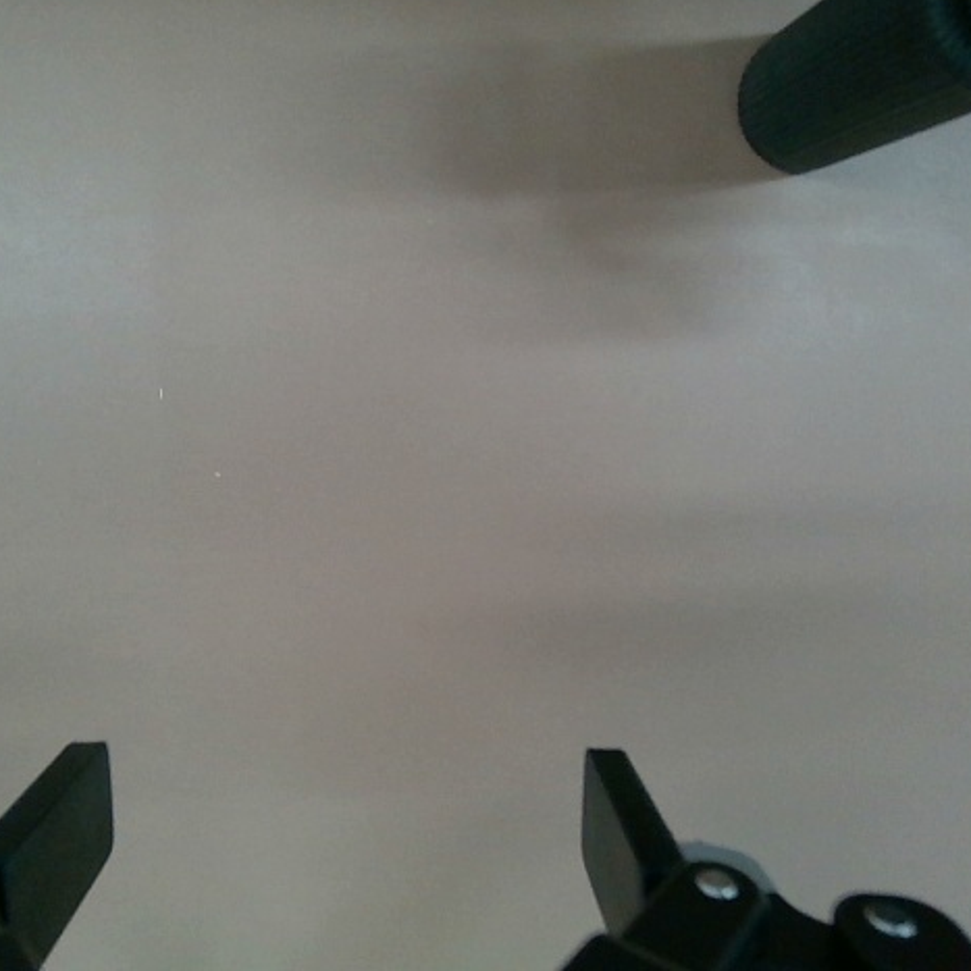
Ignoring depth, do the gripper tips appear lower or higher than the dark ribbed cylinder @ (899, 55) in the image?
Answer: lower
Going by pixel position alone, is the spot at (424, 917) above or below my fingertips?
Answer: below
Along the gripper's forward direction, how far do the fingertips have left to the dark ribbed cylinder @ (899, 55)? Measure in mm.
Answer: 266 millimetres
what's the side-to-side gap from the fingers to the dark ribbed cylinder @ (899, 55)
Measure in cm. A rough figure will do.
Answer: right: 26 centimetres
